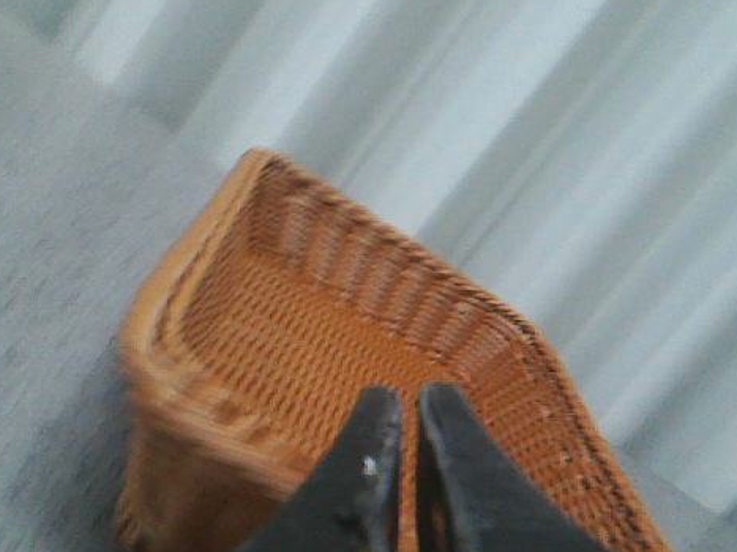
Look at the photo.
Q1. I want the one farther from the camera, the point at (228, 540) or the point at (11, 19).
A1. point at (11, 19)

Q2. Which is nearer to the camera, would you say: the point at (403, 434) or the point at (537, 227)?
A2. point at (403, 434)

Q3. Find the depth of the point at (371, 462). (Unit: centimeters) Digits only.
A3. 8.7

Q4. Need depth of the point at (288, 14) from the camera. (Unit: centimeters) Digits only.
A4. 65.7

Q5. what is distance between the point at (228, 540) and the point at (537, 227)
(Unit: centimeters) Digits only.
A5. 51.3

